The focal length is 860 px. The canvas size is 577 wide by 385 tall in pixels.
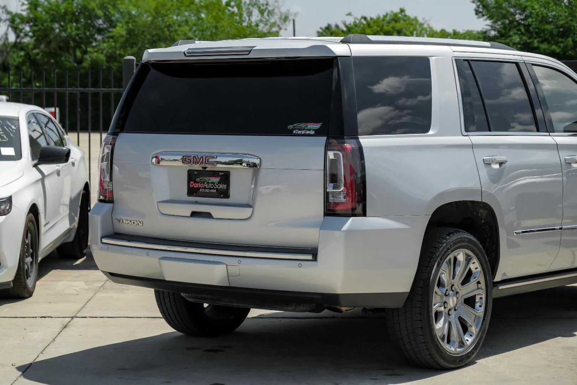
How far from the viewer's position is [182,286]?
4840 mm

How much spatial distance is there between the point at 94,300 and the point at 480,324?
11.7 feet

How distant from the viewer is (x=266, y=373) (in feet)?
16.7

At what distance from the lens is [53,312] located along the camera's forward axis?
6918 mm

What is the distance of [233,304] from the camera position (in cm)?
492

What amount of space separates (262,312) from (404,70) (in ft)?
8.95

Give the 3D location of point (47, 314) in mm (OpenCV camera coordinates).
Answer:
(-1924, 971, 6863)

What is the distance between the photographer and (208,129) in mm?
4855

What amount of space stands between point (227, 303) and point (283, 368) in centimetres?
62

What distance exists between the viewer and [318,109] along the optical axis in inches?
181

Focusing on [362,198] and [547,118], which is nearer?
[362,198]

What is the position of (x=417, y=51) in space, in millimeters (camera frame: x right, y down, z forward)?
(751, -822, 5012)

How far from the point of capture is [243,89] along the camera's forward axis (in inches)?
190

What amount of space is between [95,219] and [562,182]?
10.0 feet

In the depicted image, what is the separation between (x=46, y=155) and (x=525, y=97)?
430 centimetres

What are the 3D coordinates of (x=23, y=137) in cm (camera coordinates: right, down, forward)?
(-246, -51, 796)

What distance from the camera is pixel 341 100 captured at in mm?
4539

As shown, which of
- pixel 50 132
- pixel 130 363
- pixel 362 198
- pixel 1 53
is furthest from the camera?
pixel 1 53

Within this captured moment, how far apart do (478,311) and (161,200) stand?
2035 mm

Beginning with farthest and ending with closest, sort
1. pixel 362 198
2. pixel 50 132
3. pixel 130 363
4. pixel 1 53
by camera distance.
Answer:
pixel 1 53 → pixel 50 132 → pixel 130 363 → pixel 362 198

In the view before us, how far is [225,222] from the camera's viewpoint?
15.4 ft

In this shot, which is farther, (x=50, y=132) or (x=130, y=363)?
(x=50, y=132)
